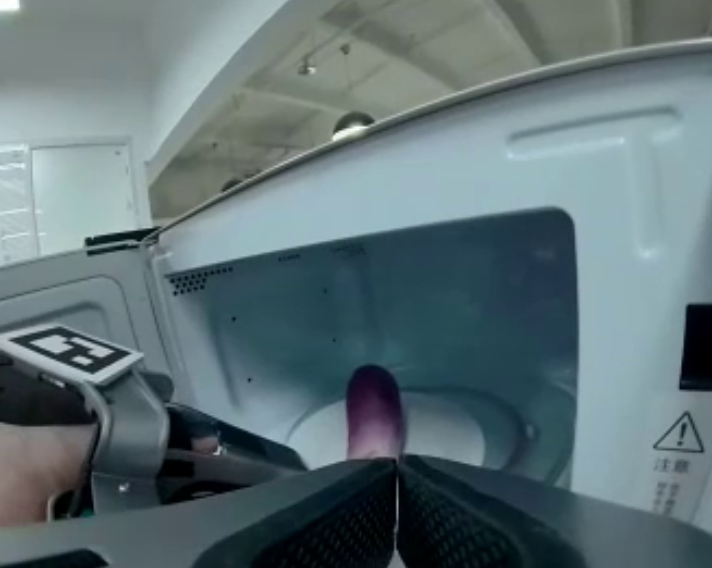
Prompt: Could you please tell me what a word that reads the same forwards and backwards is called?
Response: A palindrome

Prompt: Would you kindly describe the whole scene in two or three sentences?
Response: The view looks past a pair of dark, textured gripper jaws into the open cavity of a white microwave, where a purple, elongated object resembling an eggplant can be seen. On the left are part of a hand and a grey device carrying a black-and-white square marker. Behind the appliance are white walls and a high ceiling with hanging lamps.

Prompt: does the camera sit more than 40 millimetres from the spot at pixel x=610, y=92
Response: yes

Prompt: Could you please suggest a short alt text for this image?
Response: A gripper reaching toward an open microwave with a purple eggplant-like object.

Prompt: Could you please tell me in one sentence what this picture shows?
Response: A gripper's dark jaws point into an open white microwave, with a purple eggplant-like object in front of a round white surface inside.

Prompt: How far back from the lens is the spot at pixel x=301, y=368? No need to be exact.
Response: Its depth is about 371 millimetres.

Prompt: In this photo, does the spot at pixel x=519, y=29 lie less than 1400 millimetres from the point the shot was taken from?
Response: no

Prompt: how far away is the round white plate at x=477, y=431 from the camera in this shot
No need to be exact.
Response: I'd say 247 millimetres.

